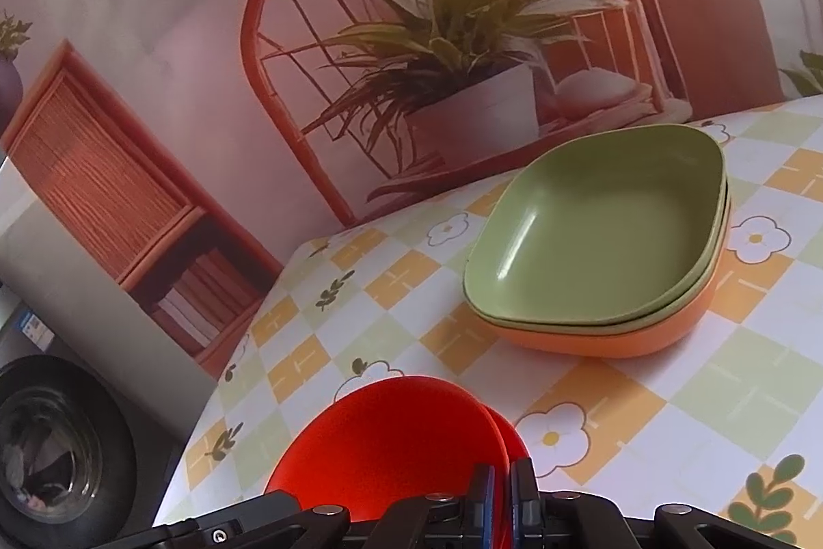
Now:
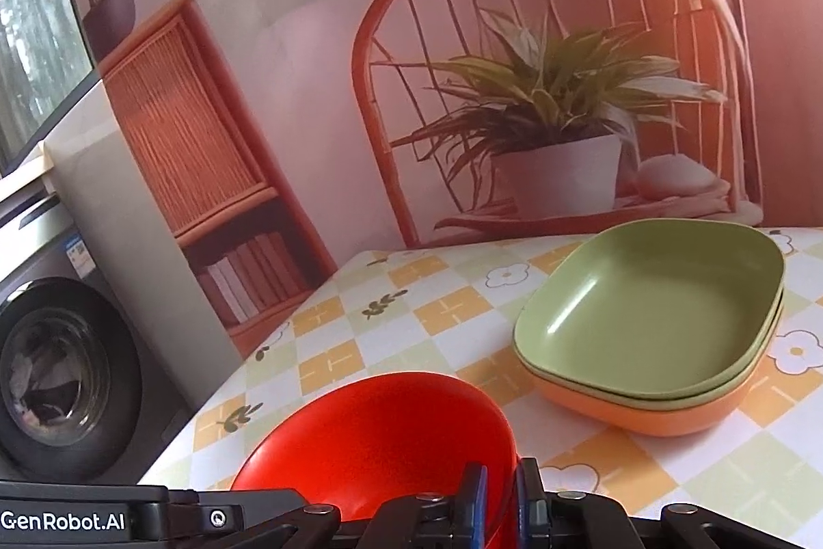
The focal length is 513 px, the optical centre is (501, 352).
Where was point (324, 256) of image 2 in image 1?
[267, 259]
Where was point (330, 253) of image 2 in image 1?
[272, 254]
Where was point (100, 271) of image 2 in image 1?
[59, 338]
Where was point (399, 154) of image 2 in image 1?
[313, 138]
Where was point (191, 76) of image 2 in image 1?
[90, 123]
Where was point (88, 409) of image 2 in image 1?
[86, 475]
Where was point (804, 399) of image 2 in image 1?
[775, 285]
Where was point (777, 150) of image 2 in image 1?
[691, 42]
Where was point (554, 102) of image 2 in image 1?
[454, 47]
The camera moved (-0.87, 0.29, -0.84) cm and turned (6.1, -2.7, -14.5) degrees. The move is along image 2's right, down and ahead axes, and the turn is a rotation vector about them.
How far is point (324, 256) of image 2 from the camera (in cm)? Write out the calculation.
In image 1: (267, 259)
Lens distortion: too large to triangulate
Depth ≈ 65.8 cm
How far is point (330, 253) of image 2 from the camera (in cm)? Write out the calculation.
In image 1: (272, 254)
Lens distortion: too large to triangulate
Depth ≈ 65.2 cm
